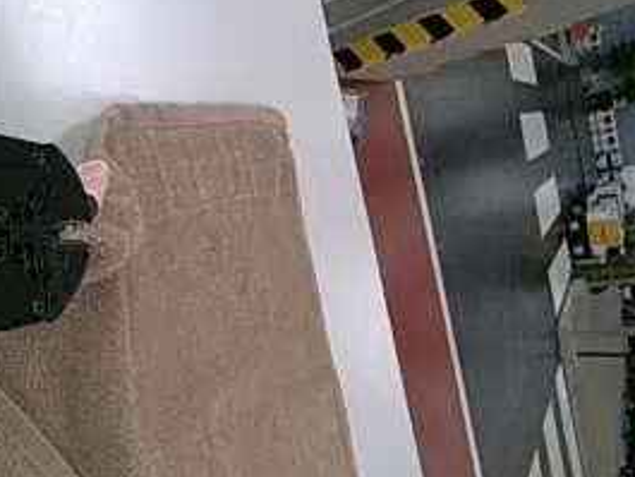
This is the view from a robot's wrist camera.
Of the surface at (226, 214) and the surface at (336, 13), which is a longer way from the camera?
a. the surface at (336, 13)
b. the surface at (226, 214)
a
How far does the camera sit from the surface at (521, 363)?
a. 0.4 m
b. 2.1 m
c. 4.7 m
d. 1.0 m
c
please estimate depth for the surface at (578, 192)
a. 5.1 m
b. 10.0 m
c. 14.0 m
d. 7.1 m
b
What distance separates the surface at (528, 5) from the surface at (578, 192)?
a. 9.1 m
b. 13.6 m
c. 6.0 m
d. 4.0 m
a
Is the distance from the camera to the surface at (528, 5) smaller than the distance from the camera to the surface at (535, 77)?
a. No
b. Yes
b
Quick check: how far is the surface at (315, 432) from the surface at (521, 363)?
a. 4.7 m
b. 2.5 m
a
